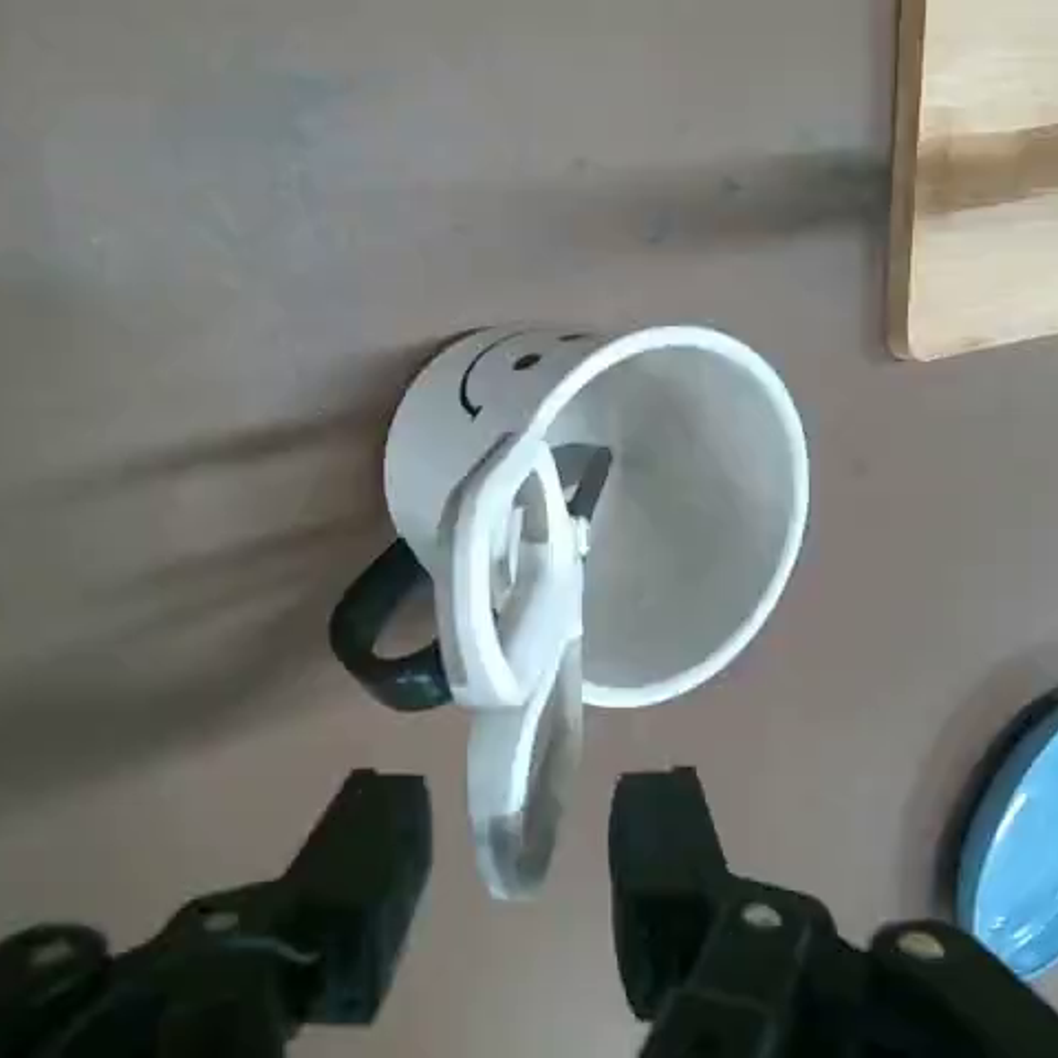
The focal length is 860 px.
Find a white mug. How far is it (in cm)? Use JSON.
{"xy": [717, 519], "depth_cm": 24.9}
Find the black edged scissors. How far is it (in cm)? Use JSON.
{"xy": [549, 640], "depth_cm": 16.5}
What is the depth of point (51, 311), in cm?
20.2
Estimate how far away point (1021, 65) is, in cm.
34.4
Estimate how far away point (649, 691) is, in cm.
21.9
